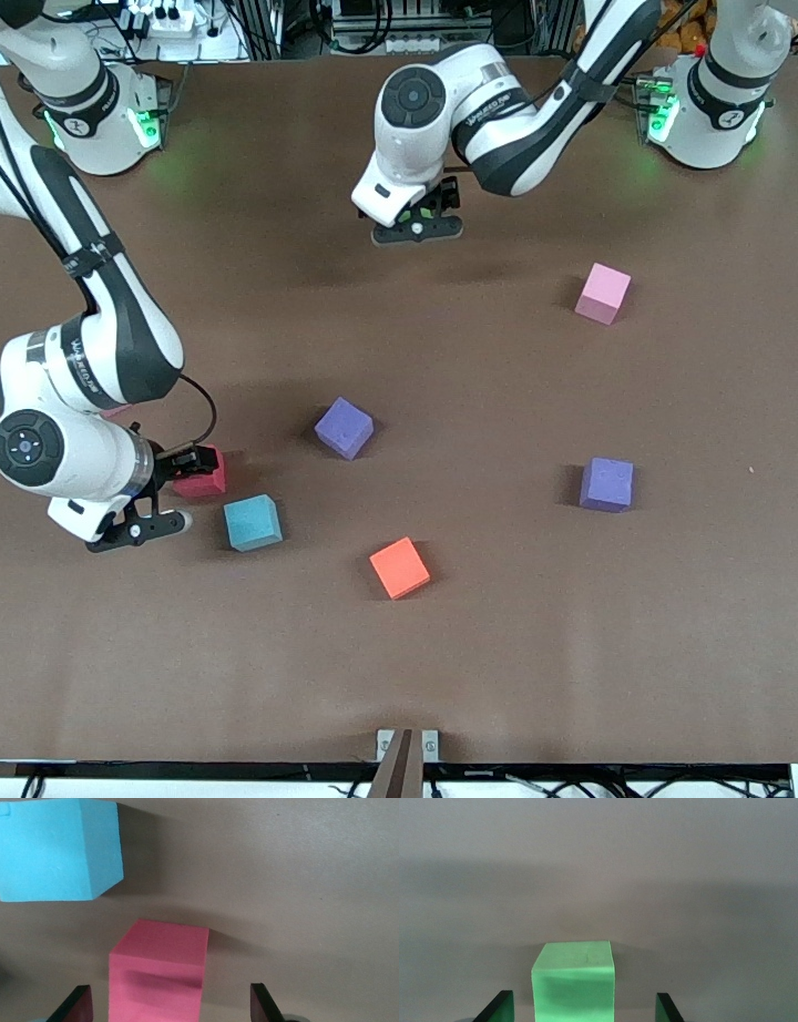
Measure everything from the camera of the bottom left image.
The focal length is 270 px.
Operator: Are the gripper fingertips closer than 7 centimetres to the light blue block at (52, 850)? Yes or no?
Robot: No
